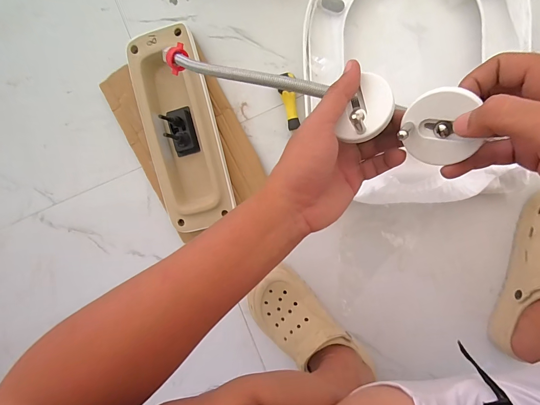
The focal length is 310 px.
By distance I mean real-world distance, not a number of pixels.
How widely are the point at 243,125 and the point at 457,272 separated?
1.480 ft

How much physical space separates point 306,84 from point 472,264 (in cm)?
45.2

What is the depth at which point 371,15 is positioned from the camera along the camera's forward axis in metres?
0.481

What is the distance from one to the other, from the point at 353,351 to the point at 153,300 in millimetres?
397

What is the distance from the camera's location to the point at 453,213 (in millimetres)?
526

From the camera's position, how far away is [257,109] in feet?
1.773

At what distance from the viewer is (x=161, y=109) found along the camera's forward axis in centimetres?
52.0

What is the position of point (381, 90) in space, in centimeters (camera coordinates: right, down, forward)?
(8.8, -8.9, 24.5)

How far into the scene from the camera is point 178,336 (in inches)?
9.08

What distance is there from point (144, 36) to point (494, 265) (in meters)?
0.690

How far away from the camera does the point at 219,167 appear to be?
0.507 meters

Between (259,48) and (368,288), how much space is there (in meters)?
0.462

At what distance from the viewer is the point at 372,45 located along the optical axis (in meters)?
0.483

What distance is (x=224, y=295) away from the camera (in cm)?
24.6

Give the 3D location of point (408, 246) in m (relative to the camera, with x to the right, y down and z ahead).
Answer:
(0.243, 0.077, 0.539)

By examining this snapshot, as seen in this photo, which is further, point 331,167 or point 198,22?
point 198,22

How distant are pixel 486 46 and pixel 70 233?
0.772 meters

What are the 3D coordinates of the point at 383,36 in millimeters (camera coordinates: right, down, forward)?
(178, -260, 481)

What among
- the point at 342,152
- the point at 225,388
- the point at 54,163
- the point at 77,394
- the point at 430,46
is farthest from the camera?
the point at 54,163

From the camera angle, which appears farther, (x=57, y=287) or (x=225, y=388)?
(x=57, y=287)

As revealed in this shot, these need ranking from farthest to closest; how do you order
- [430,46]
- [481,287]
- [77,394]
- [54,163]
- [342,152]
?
[54,163]
[481,287]
[430,46]
[342,152]
[77,394]

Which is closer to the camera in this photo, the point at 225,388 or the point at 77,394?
the point at 77,394

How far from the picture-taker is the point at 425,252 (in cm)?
53.6
